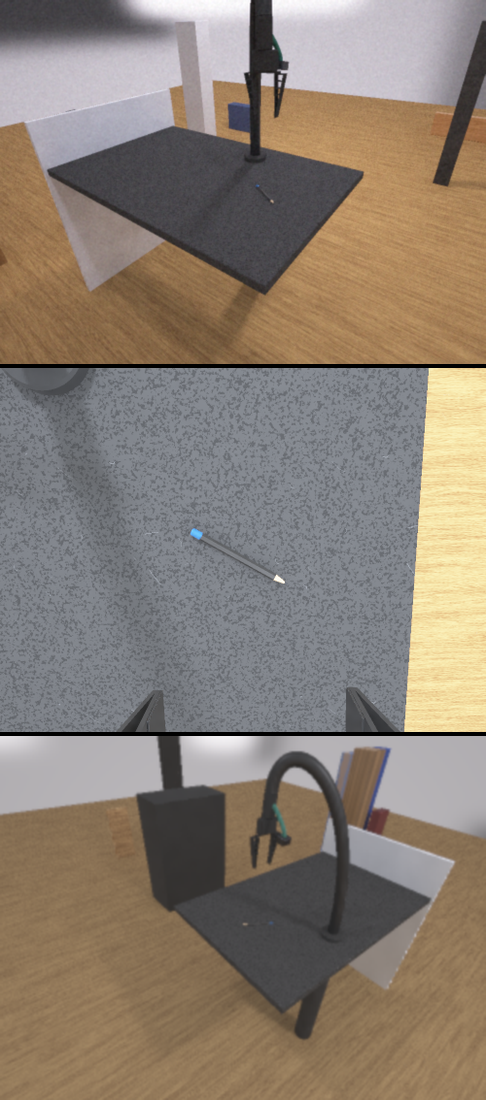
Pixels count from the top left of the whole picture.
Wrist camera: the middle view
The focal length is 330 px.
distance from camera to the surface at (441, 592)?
108.7 cm
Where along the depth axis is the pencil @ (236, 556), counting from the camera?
36.5 cm
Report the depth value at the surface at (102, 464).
35.3 cm
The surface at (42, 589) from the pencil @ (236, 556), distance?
22.8 cm
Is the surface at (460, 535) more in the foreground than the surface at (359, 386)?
nope
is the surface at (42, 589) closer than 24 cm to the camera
nope
